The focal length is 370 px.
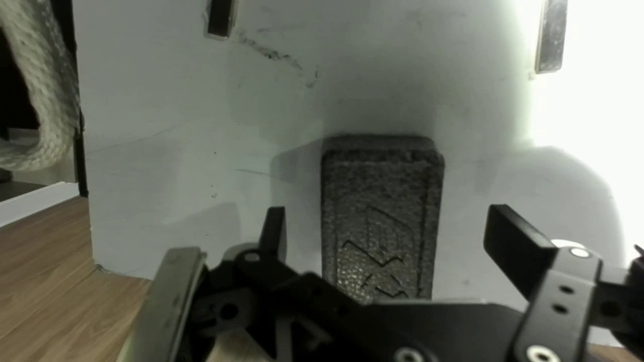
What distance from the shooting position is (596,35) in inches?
5.97

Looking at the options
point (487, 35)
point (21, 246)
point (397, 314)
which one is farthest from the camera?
point (21, 246)

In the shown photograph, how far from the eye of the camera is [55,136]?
0.686ft

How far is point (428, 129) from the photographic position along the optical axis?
0.552 ft

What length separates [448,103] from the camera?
164 millimetres

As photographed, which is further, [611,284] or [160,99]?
[160,99]

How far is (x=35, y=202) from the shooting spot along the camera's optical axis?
975mm

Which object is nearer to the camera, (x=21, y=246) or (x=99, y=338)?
(x=99, y=338)

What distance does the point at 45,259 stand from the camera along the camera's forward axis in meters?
0.707

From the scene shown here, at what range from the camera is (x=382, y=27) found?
15.9cm

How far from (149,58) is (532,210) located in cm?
19.2

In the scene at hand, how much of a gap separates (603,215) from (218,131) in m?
0.184

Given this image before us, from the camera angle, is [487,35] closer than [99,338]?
Yes

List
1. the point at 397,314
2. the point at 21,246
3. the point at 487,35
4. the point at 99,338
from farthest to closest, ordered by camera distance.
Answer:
the point at 21,246 → the point at 99,338 → the point at 487,35 → the point at 397,314

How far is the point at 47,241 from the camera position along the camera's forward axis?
0.777 m

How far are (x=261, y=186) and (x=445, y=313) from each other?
0.114m

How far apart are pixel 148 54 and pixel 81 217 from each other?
91.3 cm

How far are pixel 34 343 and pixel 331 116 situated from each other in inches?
22.59

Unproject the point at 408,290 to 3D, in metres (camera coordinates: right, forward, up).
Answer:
(0.038, 0.161, -0.048)

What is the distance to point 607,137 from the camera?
0.529 ft

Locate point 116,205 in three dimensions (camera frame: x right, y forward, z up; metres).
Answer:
(-0.108, 0.194, -0.013)

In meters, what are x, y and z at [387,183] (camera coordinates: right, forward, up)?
(0.026, 0.148, -0.001)

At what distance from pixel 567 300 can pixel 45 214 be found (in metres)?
1.098
